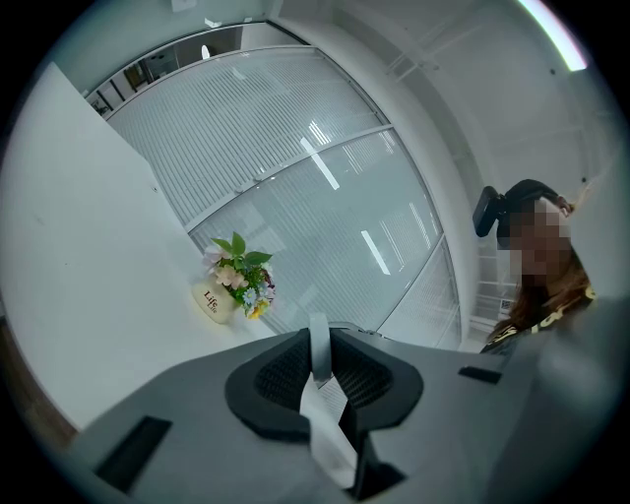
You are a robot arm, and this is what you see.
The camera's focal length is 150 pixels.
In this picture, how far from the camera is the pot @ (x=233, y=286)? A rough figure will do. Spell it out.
Three hundred ten millimetres
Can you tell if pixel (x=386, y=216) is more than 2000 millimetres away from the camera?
No
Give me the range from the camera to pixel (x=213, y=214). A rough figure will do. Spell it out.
Five hundred thirty millimetres
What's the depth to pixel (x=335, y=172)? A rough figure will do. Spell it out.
Seven hundred thirty-three millimetres
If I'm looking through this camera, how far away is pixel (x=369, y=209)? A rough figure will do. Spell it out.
Eight hundred eighteen millimetres
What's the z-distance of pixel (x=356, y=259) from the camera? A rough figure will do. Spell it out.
Seven hundred eighty-nine millimetres
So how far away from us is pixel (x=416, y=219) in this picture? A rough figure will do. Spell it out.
Nine hundred ninety-six millimetres
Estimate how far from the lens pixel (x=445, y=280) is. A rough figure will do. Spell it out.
One thousand two hundred thirty millimetres
